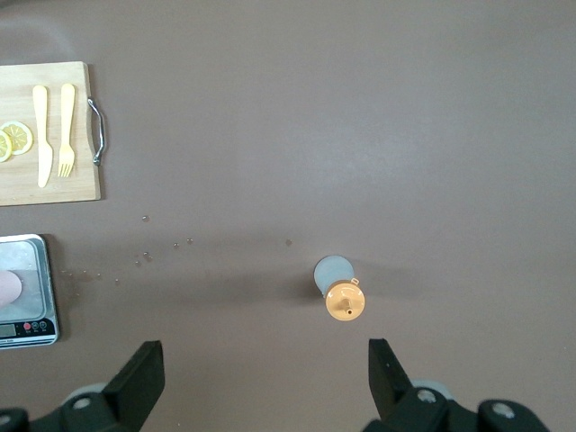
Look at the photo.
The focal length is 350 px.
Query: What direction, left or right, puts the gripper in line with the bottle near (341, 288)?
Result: Right, no doubt.
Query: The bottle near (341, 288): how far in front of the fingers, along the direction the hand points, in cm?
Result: The bottle near (341, 288) is 28.9 cm ahead.
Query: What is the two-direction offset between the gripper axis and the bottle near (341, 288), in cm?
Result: Shift 8.1 cm to the right and 6.8 cm down.
